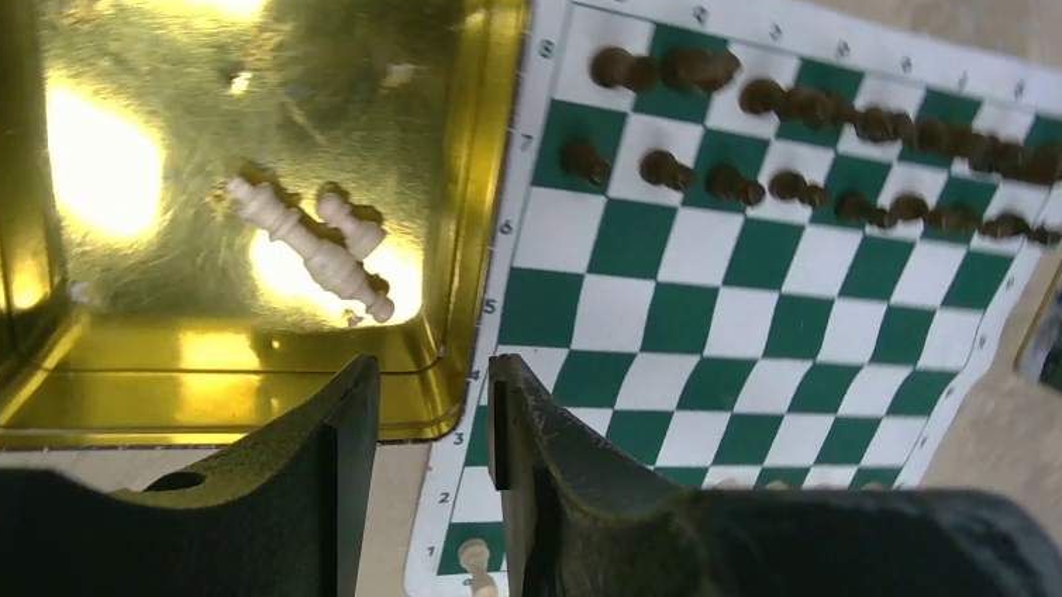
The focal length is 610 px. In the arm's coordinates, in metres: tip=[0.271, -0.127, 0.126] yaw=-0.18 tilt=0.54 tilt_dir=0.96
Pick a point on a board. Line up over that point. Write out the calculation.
Board: pixel (761, 340)
Where the gripper would land: (388, 236)
Error right in the image ≈ 0.192 m
Error up in the image ≈ -0.069 m
Image right, in the arm's axes = (cos(yaw), sin(yaw)) = (cos(-0.18), sin(-0.18)) = (0.984, -0.179)
Image up, in the arm's axes = (-sin(yaw), cos(yaw)) = (0.179, 0.984)
Move = error right × image right + error up × image up = 0.192 × (0.984, -0.179) + (-0.069) × (0.179, 0.984) = (0.177, -0.102) m
Target = tip + move = (0.271, -0.127) + (0.177, -0.102) = (0.448, -0.229) m
Distance to move = √(0.177² + (-0.102)²) = 0.204 m
Lined up before the move (within 0.02 m)? 0.204 ≥ 0.02, so no
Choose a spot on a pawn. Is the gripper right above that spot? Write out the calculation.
Pawn: pixel (661, 171)
Where the gripper would land: (388, 236)
Error right in the image ≈ 0.114 m
Error up in the image ≈ 0.026 m
Image right, in the arm's axes = (cos(yaw), sin(yaw)) = (cos(-0.18), sin(-0.18)) = (0.984, -0.179)
Image up, in the arm's axes = (-sin(yaw), cos(yaw)) = (0.179, 0.984)
Move = error right × image right + error up × image up = 0.114 × (0.984, -0.179) + 0.026 × (0.179, 0.984) = (0.117, 0.005) m
Target = tip + move = (0.271, -0.127) + (0.117, 0.005) = (0.388, -0.122) m
Distance to move = √(0.117² + 0.005²) = 0.117 m
Lined up (within 0.02 m)? 0.117 ≥ 0.02, so no
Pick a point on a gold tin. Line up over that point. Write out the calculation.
Gold tin: pixel (114, 58)
Where the gripper would land: (388, 236)
Error right in the image ≈ -0.090 m
Error up in the image ≈ 0.070 m
Image right, in the arm's axes = (cos(yaw), sin(yaw)) = (cos(-0.18), sin(-0.18)) = (0.984, -0.179)
Image up, in the arm's axes = (-sin(yaw), cos(yaw)) = (0.179, 0.984)
Move = error right × image right + error up × image up = -0.090 × (0.984, -0.179) + 0.070 × (0.179, 0.984) = (-0.076, 0.085) m
Target = tip + move = (0.271, -0.127) + (-0.076, 0.085) = (0.195, -0.042) m
Distance to move = √((-0.076)² + 0.085²) = 0.114 m
Lined up before the move (within 0.02 m)? 0.114 ≥ 0.02, so no
